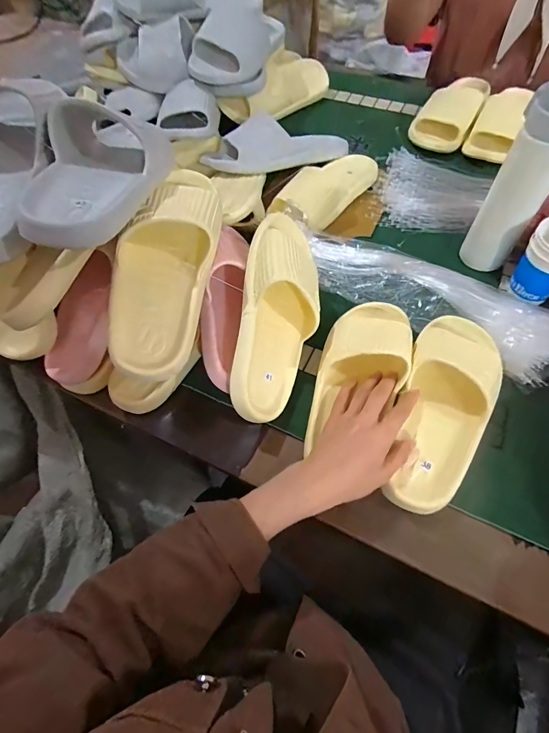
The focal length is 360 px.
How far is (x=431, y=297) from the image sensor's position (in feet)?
1.641

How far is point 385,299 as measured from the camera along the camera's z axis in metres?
0.515

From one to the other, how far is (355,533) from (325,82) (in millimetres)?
926

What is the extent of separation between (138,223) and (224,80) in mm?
487

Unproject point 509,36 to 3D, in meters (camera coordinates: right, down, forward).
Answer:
(0.491, -0.690, 0.754)

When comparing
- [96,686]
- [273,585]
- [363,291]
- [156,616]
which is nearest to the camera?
[96,686]

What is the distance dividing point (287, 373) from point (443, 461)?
0.642 feet

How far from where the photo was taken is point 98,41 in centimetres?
71.2

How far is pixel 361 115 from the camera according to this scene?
794mm

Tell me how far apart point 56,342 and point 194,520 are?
0.939ft

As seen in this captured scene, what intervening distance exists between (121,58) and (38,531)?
835 mm

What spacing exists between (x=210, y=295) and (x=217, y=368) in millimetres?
98

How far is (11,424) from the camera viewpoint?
28.23 inches

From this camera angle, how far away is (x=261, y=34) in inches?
26.24

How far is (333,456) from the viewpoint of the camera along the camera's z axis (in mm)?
348

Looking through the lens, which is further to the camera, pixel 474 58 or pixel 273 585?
pixel 474 58

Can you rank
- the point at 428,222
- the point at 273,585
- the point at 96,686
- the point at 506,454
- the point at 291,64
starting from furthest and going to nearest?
the point at 291,64 → the point at 428,222 → the point at 273,585 → the point at 506,454 → the point at 96,686

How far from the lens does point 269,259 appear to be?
41.1 centimetres

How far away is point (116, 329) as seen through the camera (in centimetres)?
36.0

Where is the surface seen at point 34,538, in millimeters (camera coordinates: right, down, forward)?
(-344, 247, 515)

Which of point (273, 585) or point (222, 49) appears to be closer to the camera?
point (273, 585)

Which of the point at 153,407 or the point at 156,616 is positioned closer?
the point at 156,616

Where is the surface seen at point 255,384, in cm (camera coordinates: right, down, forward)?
(-2.1, 2.0, 39.6)
